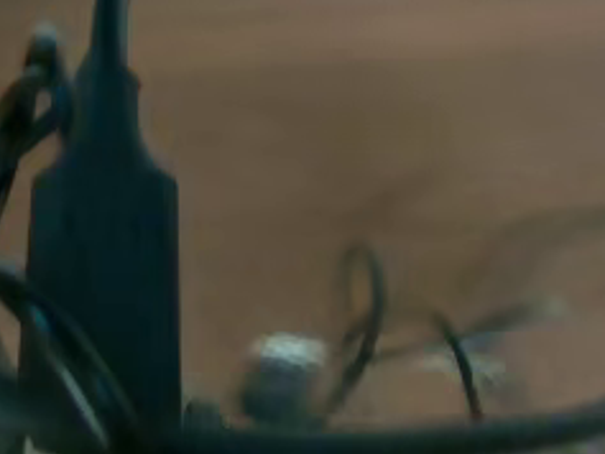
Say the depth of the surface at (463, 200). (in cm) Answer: Roughly 53.5 cm.
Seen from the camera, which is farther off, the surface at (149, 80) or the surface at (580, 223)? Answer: The surface at (149, 80) sits farther back.
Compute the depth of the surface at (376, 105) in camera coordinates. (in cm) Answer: It's 56.4 cm away.
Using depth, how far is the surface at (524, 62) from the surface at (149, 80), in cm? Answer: 26.2 cm
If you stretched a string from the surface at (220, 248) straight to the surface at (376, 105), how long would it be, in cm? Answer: It's about 14.1 cm.
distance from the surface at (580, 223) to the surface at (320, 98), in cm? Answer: Best guess: 17.7 cm.
